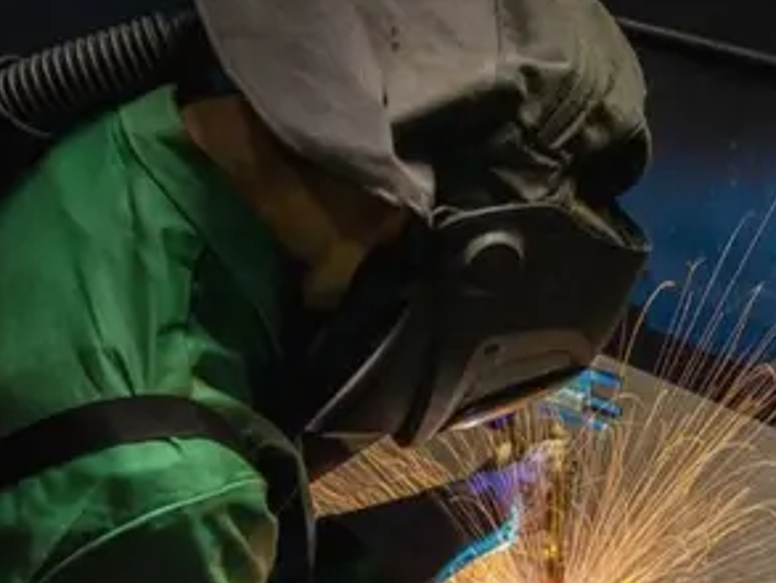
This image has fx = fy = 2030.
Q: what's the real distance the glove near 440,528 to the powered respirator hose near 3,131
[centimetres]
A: It's about 60 cm.
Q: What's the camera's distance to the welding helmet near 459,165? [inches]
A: It's roughly 65 in from the lens.
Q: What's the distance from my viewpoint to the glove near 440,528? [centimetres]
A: 201 cm from the camera.
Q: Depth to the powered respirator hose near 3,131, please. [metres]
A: 1.65 m.
